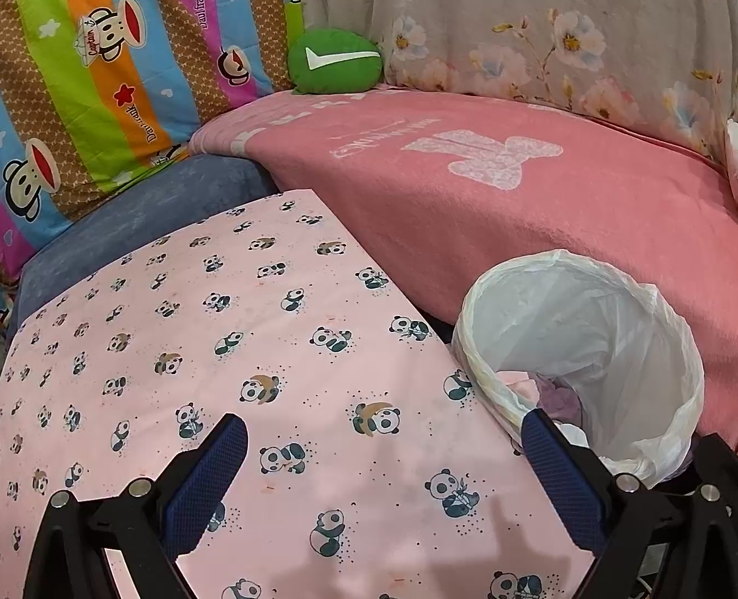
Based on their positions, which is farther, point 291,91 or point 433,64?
point 291,91

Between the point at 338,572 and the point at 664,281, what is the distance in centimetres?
40.5

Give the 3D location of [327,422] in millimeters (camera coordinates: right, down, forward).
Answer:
(-31, 91, 239)

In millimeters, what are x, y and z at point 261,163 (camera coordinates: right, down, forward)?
(-252, -318, 721)

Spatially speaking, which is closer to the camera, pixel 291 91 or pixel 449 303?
pixel 449 303

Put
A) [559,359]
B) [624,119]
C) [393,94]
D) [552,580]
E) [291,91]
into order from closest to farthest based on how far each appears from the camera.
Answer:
1. [552,580]
2. [559,359]
3. [624,119]
4. [393,94]
5. [291,91]

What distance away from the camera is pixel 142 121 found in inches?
29.02

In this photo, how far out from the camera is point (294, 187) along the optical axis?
26.31 inches

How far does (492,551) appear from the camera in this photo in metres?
0.156

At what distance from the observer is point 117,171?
0.756 m

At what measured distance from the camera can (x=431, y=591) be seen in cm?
14.4

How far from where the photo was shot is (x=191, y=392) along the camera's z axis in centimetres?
26.8

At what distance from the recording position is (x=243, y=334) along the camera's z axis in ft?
1.032

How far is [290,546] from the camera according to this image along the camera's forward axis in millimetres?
172

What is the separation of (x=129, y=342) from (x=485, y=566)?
0.405 metres

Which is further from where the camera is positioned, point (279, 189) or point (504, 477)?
point (279, 189)

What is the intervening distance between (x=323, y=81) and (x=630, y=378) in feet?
4.069

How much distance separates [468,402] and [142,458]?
276 millimetres

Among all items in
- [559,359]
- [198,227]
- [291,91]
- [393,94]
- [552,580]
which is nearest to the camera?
[552,580]

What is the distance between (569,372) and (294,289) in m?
0.375

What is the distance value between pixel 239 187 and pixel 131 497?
79.0 centimetres

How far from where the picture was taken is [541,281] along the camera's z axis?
1.128 feet

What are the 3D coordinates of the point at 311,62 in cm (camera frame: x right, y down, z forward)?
(-21.9, -86.3, 100.2)
